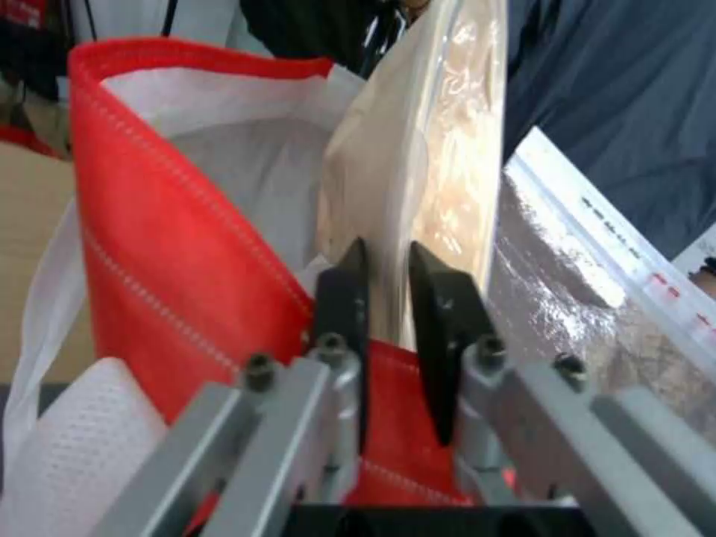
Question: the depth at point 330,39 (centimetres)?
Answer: About 93.0 centimetres.

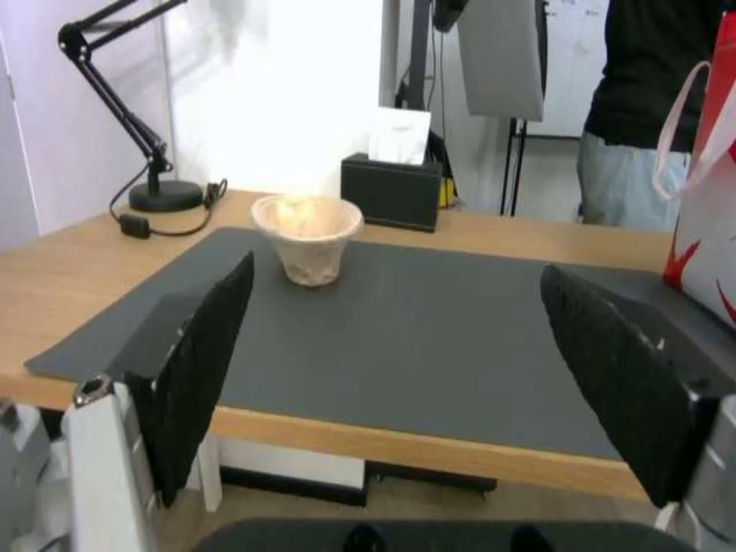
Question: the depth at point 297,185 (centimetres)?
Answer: About 94.8 centimetres.

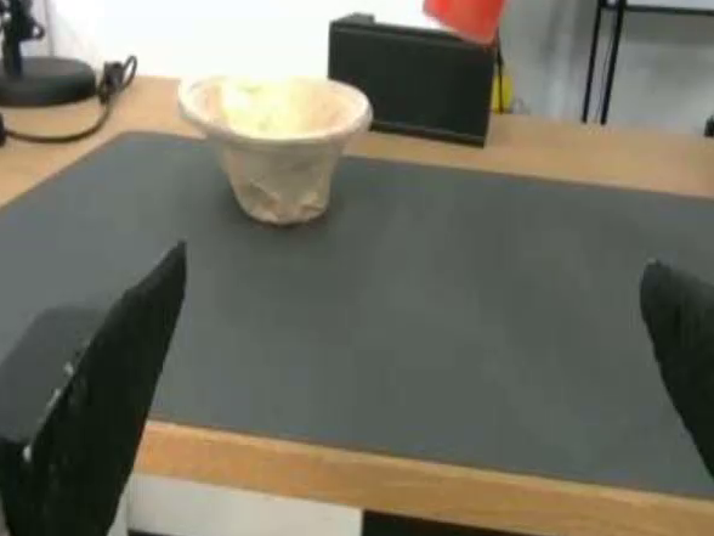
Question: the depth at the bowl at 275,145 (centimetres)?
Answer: About 40.4 centimetres.

